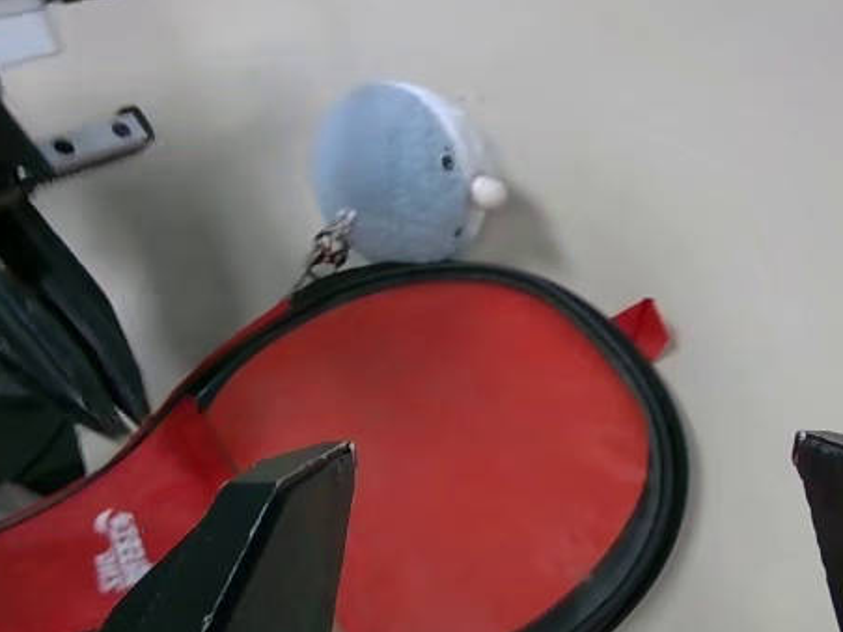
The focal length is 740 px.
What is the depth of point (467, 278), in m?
0.305
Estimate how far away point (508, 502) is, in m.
0.258
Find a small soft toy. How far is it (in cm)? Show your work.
Position in the image: (401, 161)
Edge pixels: (336, 107), (469, 240)
Size in pixels = sqrt((469 - 336)^2 + (240 - 107)^2) = 188 px
Physical size: about 7.5 cm
Depth = focal length * physical size / size in pixels = 740 * 7.5 / 188 = 29.5 cm
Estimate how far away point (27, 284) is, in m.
0.209
